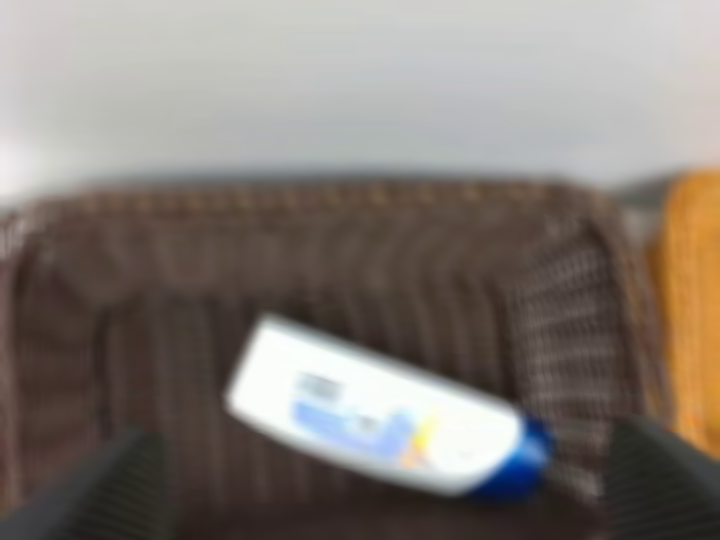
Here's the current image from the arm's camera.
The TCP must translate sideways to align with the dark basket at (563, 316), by 11.4 centimeters right.
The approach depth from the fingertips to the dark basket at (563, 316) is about 25.7 centimeters.
